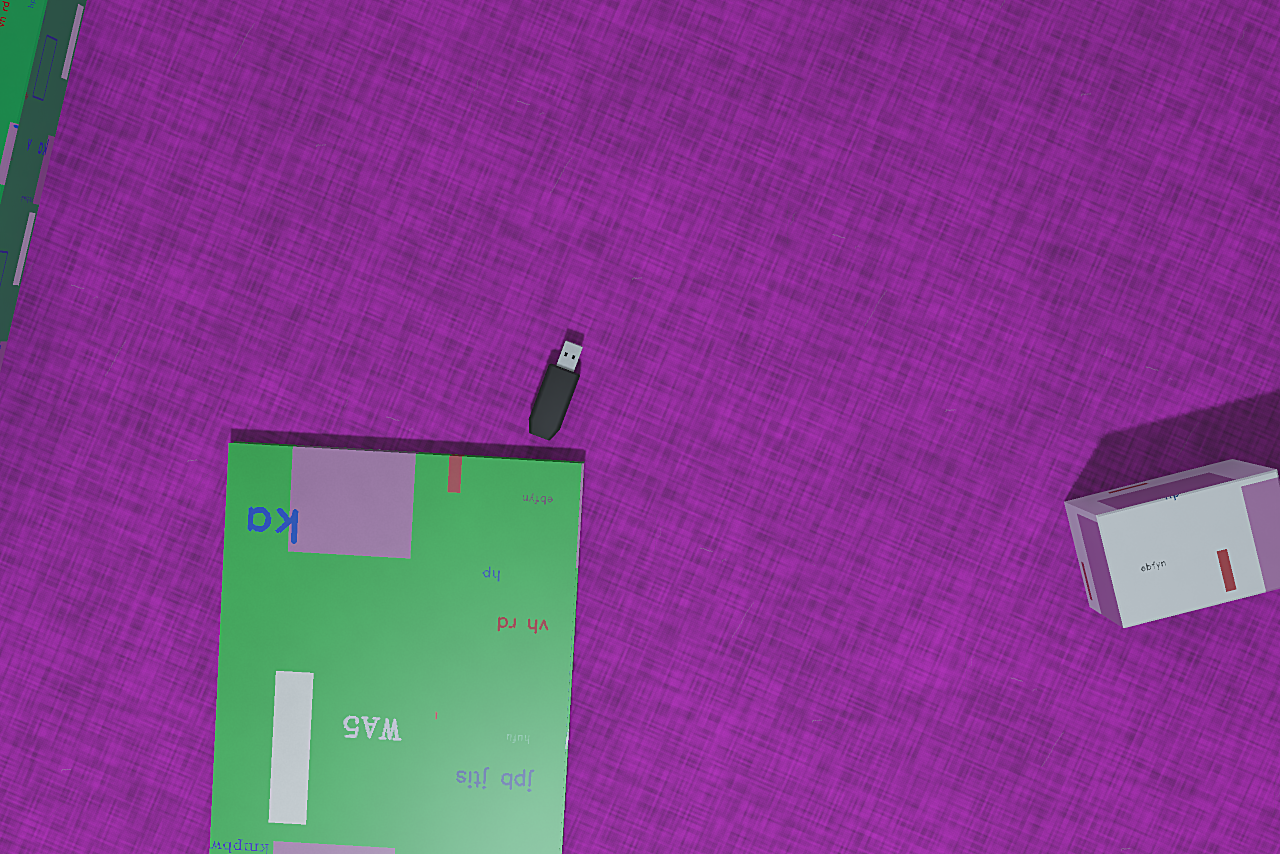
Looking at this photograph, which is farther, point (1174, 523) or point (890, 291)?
point (890, 291)

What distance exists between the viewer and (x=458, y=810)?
0.84 meters

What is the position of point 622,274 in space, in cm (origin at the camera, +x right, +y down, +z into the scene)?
(-0.8, -6.8, 83.8)

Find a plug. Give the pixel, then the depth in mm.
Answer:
(555, 393), 828 mm

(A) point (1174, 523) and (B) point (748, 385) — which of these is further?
(B) point (748, 385)

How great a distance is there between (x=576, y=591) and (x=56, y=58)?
1.053 ft

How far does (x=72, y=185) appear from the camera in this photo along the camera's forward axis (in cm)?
83.6

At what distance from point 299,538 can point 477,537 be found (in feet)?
0.26

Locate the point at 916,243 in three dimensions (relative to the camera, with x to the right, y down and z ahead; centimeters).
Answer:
(12.2, -8.1, 83.8)

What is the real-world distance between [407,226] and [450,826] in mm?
267

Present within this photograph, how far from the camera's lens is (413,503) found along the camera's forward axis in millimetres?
832

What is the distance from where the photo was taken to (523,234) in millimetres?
837

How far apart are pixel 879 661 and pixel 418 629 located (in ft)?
0.68

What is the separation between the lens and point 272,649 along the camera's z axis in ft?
2.74

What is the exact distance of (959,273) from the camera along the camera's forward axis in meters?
0.84

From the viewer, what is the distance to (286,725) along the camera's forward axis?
83.8 cm

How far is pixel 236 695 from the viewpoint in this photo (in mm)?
837

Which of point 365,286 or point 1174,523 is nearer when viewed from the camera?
point 1174,523
